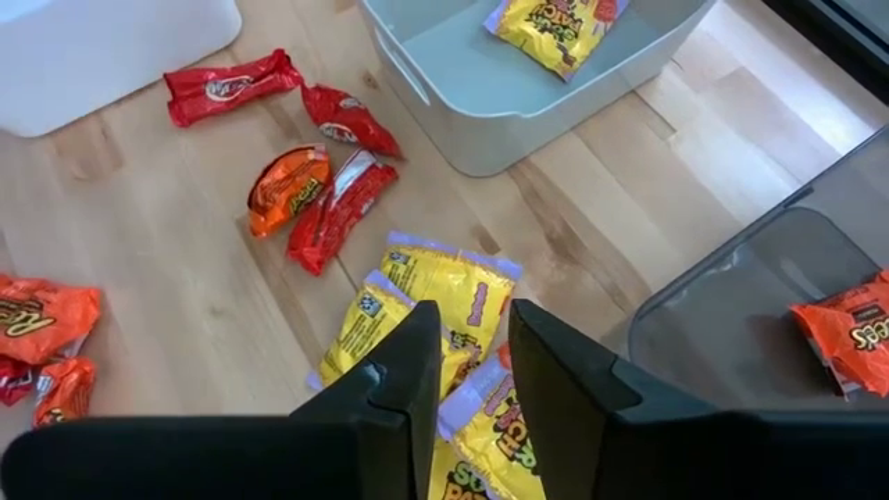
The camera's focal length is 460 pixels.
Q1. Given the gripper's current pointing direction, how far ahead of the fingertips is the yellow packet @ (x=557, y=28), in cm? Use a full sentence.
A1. The along-axis distance from the fingertips to the yellow packet @ (x=557, y=28) works out to 25.0 cm.

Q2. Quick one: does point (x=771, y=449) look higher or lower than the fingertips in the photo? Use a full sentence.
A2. In the photo, point (x=771, y=449) appears lower than the fingertips.

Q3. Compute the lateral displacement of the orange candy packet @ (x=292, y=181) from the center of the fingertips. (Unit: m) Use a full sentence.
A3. The TCP must translate sideways to align with the orange candy packet @ (x=292, y=181), by 0.102 m left.

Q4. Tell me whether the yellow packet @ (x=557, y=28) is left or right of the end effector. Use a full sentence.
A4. To reach the yellow packet @ (x=557, y=28), the hand has to go right.

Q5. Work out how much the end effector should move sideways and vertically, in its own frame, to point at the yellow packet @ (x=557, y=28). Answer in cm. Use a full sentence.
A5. To line the gripper up with the yellow packet @ (x=557, y=28) in its own frame, it should move 6.8 cm right and 8.8 cm up.

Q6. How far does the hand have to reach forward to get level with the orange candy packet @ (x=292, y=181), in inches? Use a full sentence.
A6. Looking down the gripper's axis, the fingertips are behind the orange candy packet @ (x=292, y=181) by 6.9 in.

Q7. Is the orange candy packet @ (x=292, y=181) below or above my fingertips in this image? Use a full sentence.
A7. In the image, the orange candy packet @ (x=292, y=181) is above the fingertips.

